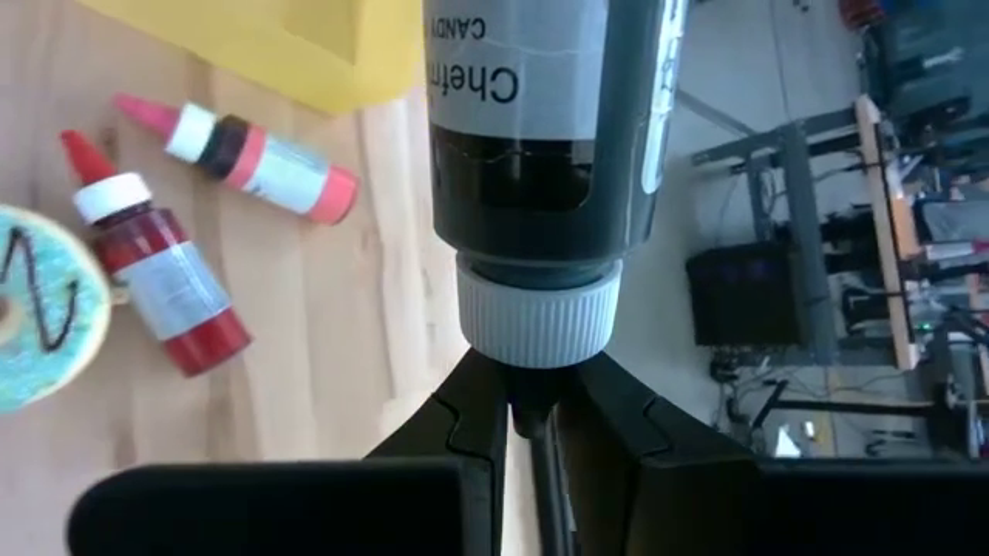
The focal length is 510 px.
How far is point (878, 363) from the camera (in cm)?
231.7
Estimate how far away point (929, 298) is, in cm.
226.9
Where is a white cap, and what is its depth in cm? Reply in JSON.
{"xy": [118, 192], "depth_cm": 21.8}
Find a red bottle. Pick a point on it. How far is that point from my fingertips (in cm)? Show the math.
Where the fingertips would meet: pixel (540, 359), depth ≈ 10.9 cm
Red bottle: pixel (149, 255), depth ≈ 22.0 cm
Ahead = object depth - fingertip depth = 22.0 - 10.9 = 11.1 cm
Right of the fingertips ≈ -16.2 cm
Down from the fingertips ≈ -2.6 cm
Total distance = √(ahead² + right² + down²) = √(11.1² + (-16.2)² + (-2.6)²) = 19.8 cm
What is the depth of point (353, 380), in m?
0.318
